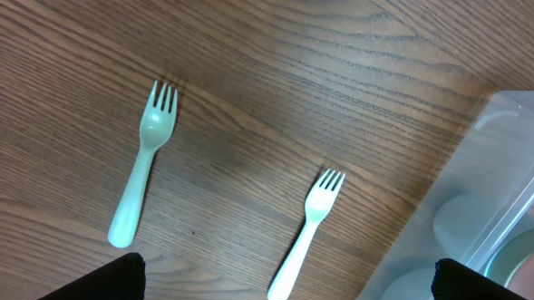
fingers to the white handle near (125, 218) how far
(in cm) No need to be exact. Write numbers in words. Answer: twenty-two centimetres
